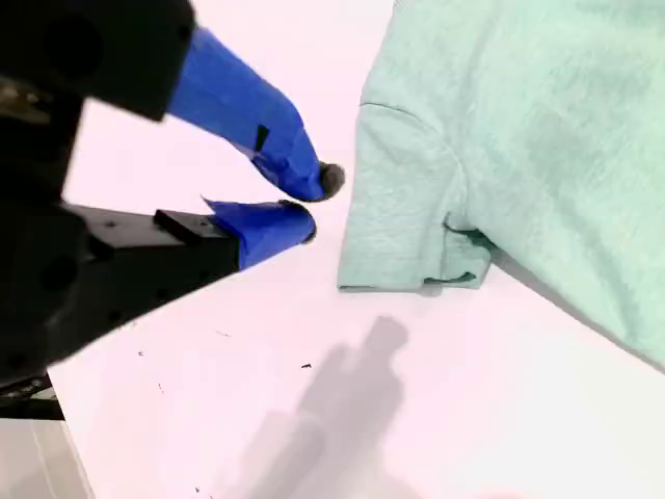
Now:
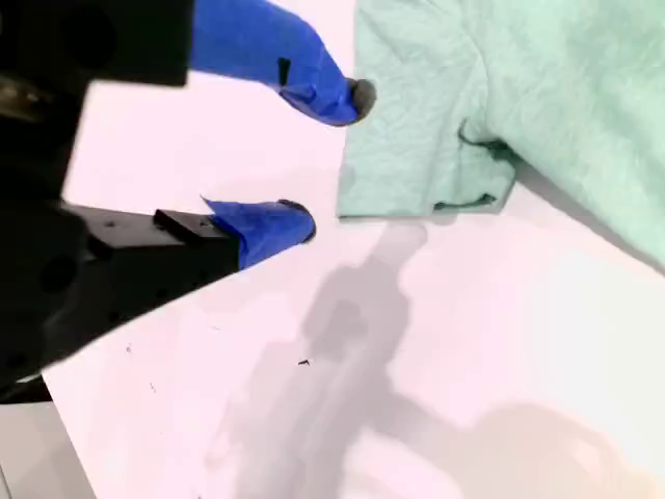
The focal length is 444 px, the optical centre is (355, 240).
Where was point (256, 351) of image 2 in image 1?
[263, 356]
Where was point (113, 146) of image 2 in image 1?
[146, 169]
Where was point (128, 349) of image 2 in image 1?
[139, 354]
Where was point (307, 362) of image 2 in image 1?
[309, 365]
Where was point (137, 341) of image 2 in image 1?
[150, 346]
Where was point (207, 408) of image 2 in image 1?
[213, 408]
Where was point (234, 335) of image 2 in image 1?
[244, 341]
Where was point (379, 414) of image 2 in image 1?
[373, 412]
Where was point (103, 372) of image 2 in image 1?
[113, 376]
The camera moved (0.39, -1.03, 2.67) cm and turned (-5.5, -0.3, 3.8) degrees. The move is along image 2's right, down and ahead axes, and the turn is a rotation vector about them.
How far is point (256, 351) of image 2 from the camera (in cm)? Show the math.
Same point in image 1: (263, 356)
Lens distortion: too large to triangulate
Estimated depth ≈ 19.9 cm
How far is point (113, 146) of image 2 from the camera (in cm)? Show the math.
Same point in image 1: (146, 169)
Lens distortion: too large to triangulate
Estimated depth ≈ 31.7 cm
